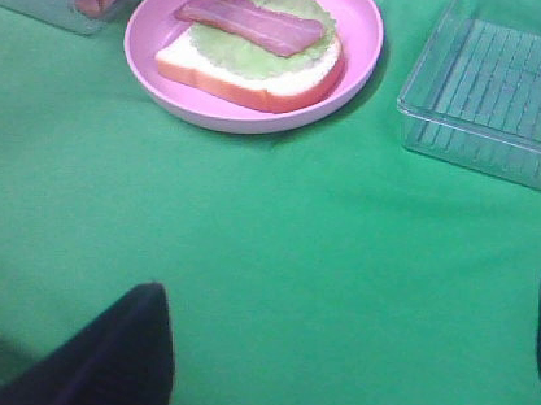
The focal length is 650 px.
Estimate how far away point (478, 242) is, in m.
0.423
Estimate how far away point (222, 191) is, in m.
0.450
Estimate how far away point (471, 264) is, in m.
0.412
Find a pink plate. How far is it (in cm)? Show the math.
Pixel: (153, 26)
Edge pixels: (125, 44), (380, 44)
Apparent span = 380 - 125 = 255 px
Real span: about 20.1 cm
Distance = focal length * real span / apparent span = 650 * 20.1 / 255 = 51.2 cm
